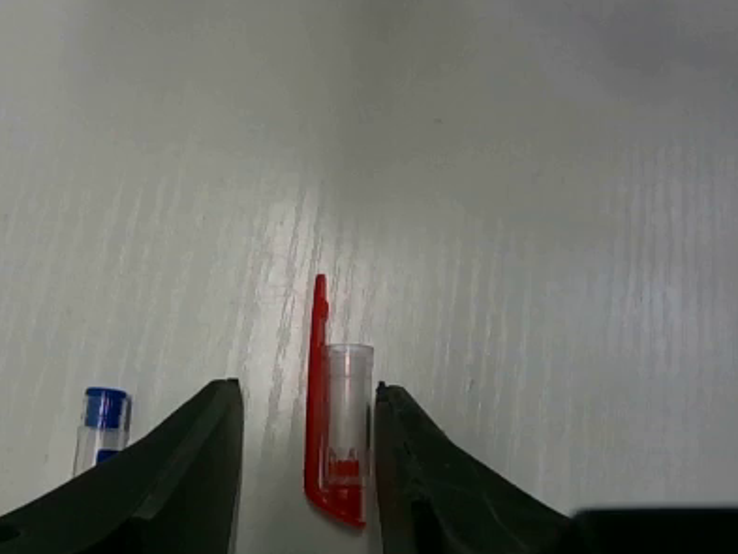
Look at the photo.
depth from camera for the desk near (630,143)
I need it in inches.
6.7

What depth does the camera see pixel (151,153) at (inches)?
6.4

How far away does the red cap near (338,446) sit from the point where this was shot (inches)?
5.8

what is distance of pixel (241,385) to the camera
I need it in inches.
5.9

What distance is pixel (425,384) from the camera at (inches)?
6.0

Depth estimate for pixel (51,6), please. I need it in inches.
6.6

Distance from the desk near (630,143) to the red cap near (338,446) (inches)?
3.7

